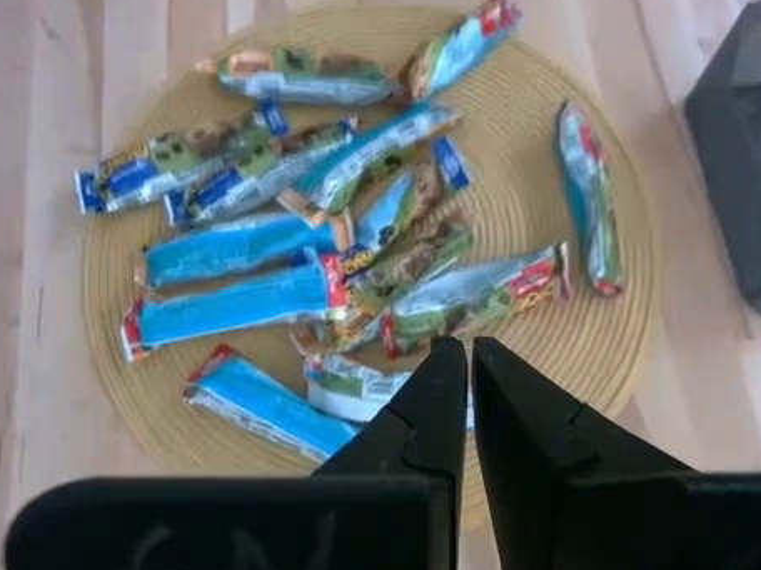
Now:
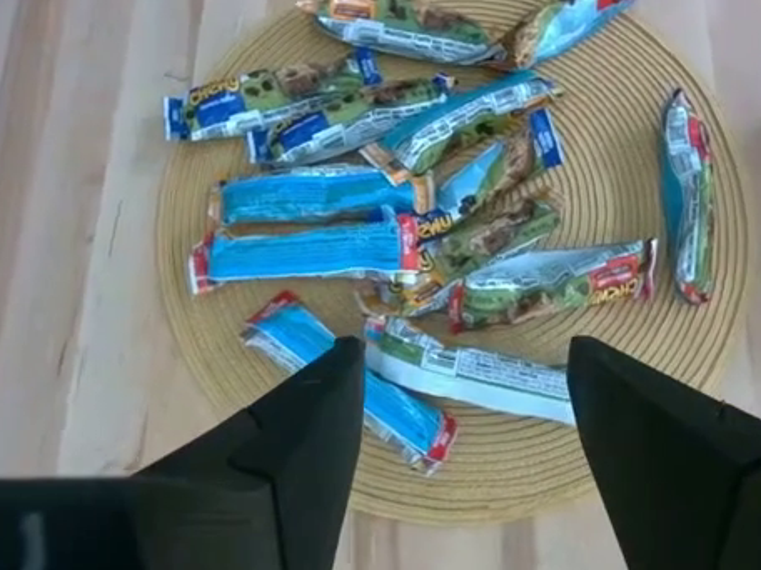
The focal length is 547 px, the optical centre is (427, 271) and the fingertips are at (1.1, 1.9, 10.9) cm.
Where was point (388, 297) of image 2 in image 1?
[322, 336]
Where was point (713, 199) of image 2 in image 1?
[611, 197]
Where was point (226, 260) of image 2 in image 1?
[157, 324]
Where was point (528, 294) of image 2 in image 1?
[454, 312]
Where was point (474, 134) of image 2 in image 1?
[384, 167]
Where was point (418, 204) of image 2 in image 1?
[338, 242]
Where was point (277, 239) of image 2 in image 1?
[206, 295]
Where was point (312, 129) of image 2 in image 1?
[227, 184]
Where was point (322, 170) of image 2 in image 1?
[242, 223]
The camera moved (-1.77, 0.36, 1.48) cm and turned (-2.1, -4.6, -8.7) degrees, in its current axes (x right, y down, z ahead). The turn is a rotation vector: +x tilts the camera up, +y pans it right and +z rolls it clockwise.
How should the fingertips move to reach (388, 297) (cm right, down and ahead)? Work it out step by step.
Same point in image 1: (322, 336)
Lens distortion: small
Without the rotation = (322, 336) rotated by (2.1, 4.6, 8.7) degrees = (360, 302)
Parallax in x = 360 - 388 = -28 px
Pixels from centre = 360 - 427 = -67 px
Depth = (focal length * move right - pixels from centre * move ahead) / parallax = (547 * (-1.77) - (-67) * 1.48) / (-28) = (-968.19 - (-99.16)) / (-28) = -869.03 / (-28) = 31.0 cm
Right of the camera = (x - centre x) * depth / focal length = (388 - 427) * 31.0 / 547 = -2.2 cm
Down from the camera = (y - centre y) * depth / focal length = (297 - 271) * 31.0 / 547 = 1.5 cm
Offset = (right, down, depth) - fingertips = (-2.2, 1.5, 31.0) - (1.1, 1.9, 10.9) = (-3.3, -0.4, 20.1) cm
Between the fingers? no
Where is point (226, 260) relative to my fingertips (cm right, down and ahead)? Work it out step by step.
Same point in image 1: (157, 324)
Lens distortion: small, but the point shifts too little to triangulate reliably
Estimated depth ~ 30.0 cm
Right of the camera = (x - centre x) * depth / focal length = (226 - 427) * 30.0 / 547 = -11.0 cm
Down from the camera = (y - centre y) * depth / focal length = (260 - 271) * 30.0 / 547 = -0.6 cm
Offset = (right, down, depth) - fingertips = (-11.0, -0.6, 30.0) - (1.1, 1.9, 10.9) = (-12.1, -2.5, 19.1) cm
Between the fingers? no
